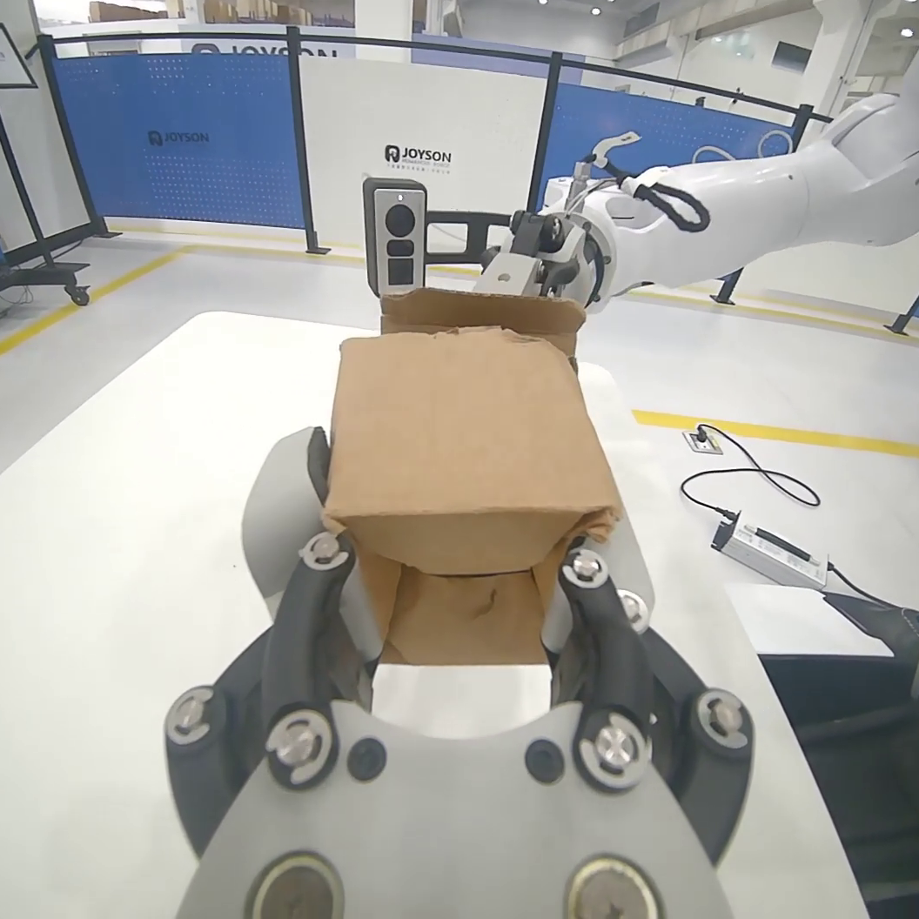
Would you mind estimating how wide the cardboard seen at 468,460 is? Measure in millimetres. Just about 68 millimeters.
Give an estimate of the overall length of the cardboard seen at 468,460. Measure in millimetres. I'd put the cardboard seen at 468,460 at 116 millimeters.
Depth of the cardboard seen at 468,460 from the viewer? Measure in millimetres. The camera is 102 millimeters from the cardboard seen at 468,460.
